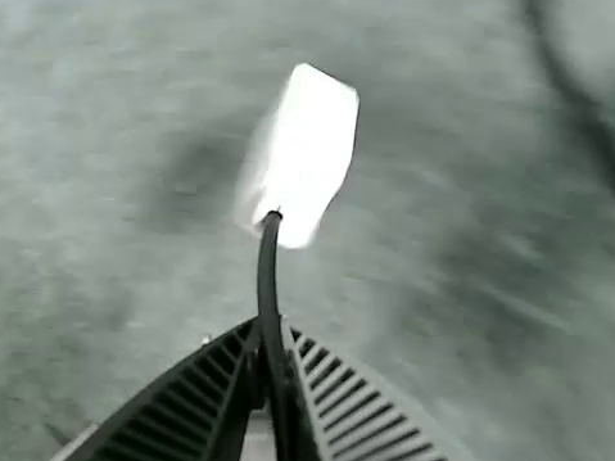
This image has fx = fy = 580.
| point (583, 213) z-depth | 21.7 centimeters |
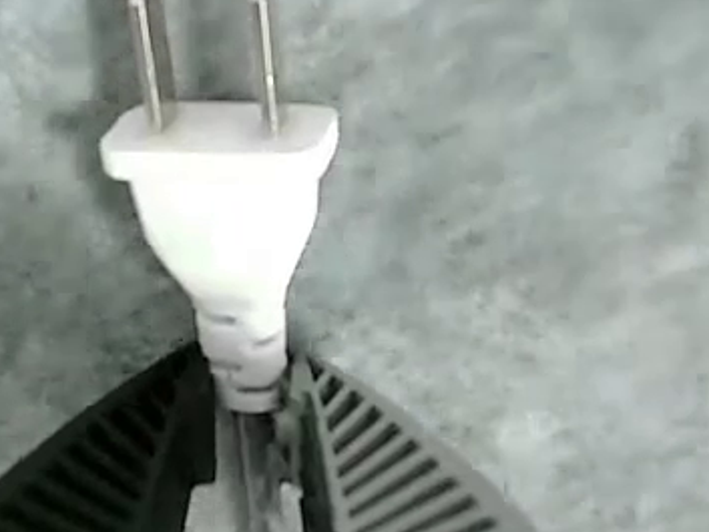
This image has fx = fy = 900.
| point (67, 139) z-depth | 11.4 centimeters |
